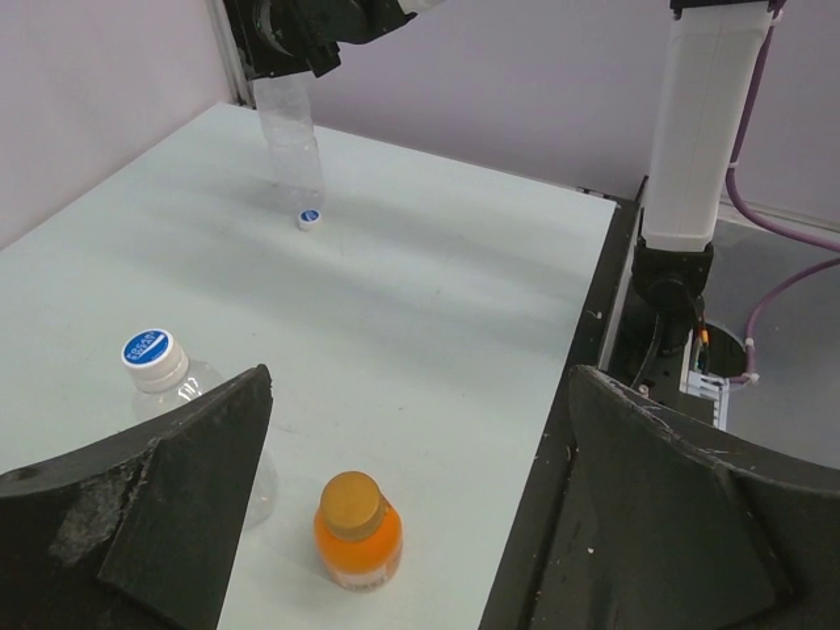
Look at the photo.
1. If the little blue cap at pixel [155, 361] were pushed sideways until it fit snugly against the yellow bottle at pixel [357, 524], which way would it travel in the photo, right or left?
right
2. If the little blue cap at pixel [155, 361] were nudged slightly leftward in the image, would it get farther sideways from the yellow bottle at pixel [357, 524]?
yes
